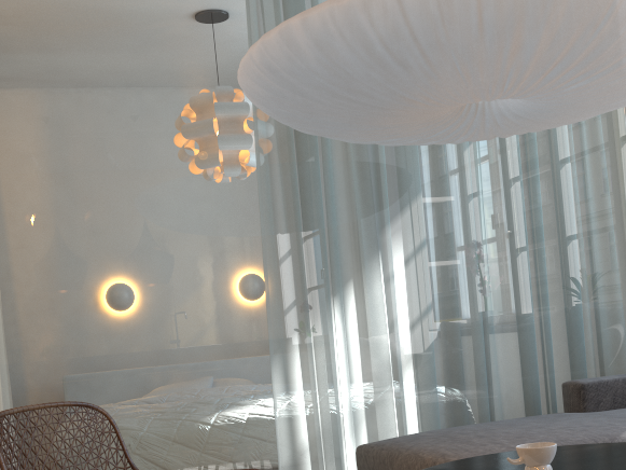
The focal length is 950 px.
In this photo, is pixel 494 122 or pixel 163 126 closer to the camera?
pixel 494 122

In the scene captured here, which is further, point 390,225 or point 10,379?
point 390,225

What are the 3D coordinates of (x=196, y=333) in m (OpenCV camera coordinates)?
(-0.46, 0.39, 3.73)

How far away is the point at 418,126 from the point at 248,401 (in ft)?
4.55

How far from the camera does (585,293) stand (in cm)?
431

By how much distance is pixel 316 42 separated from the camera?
246 centimetres

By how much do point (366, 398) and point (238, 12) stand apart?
1.65m

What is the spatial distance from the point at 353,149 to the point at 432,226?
47 centimetres

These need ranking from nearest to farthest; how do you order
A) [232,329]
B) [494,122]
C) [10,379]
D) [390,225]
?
[494,122] → [10,379] → [232,329] → [390,225]

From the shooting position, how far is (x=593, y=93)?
9.05ft

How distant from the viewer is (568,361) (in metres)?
4.23

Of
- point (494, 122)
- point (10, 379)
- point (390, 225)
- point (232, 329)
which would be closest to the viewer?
point (494, 122)

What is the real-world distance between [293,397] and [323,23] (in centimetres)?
183

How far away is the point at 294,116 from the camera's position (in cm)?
293

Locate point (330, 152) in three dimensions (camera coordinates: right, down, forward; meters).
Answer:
(0.07, -0.34, 4.01)

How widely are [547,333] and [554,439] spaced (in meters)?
1.26

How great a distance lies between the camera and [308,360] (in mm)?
3859

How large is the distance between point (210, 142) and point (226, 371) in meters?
0.91

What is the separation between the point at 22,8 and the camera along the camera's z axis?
3.70m

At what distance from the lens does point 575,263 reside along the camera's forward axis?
431 centimetres

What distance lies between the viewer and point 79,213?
366 cm

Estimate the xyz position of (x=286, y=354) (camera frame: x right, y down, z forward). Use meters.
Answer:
(-0.11, 0.48, 3.83)
